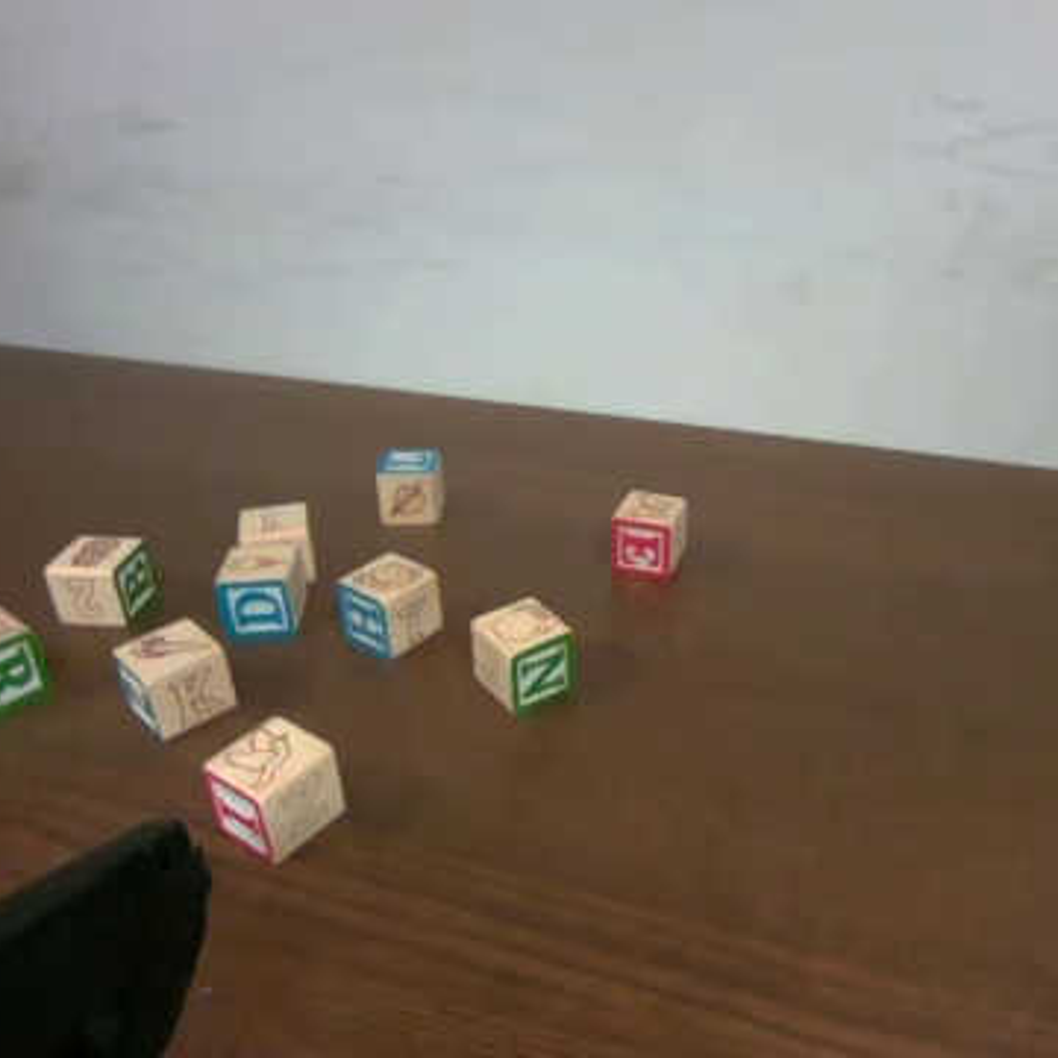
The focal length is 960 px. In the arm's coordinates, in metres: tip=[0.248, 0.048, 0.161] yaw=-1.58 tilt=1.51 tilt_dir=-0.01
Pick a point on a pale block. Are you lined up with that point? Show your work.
Pale block: at (277, 792)
Going straight down, the gripper lands: below the image
Offset right in the image: about -0.115 m
Offset up in the image: about 0.157 m
Image right, in the arm's axes = (cos(yaw), sin(yaw)) = (cos(-1.58), sin(-1.58)) = (-0.009, -1.000)
Image up, in the arm's axes = (-sin(yaw), cos(yaw)) = (1.000, -0.009)
Move = offset right * image right + offset up * image up = -0.115 * (-0.009, -1.000) + 0.157 * (1.000, -0.009) = (0.158, 0.114) m
Goal = tip + move = (0.248, 0.048) + (0.158, 0.114) = (0.406, 0.162) m
Distance to move = sqrt(0.158^2 + 0.114^2) = 0.195 m
Lined up (within 0.02 m)? 0.195 >= 0.02, so no
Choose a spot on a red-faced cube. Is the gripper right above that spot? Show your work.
Red-faced cube: at (648, 518)
Going straight down, the gripper lands: below the image
Offset right in the image: about 0.001 m
Offset up in the image: about 0.342 m
Image right, in the arm's axes = (cos(yaw), sin(yaw)) = (cos(-1.58), sin(-1.58)) = (-0.009, -1.000)
Image up, in the arm's axes = (-sin(yaw), cos(yaw)) = (1.000, -0.009)
Move = offset right * image right + offset up * image up = 0.001 * (-0.009, -1.000) + 0.342 * (1.000, -0.009) = (0.342, -0.004) m
Goal = tip + move = (0.248, 0.048) + (0.342, -0.004) = (0.590, 0.044) m
Distance to move = sqrt(0.342^2 + (-0.004)^2) = 0.342 m
Lined up (within 0.02 m)? 0.342 >= 0.02, so no
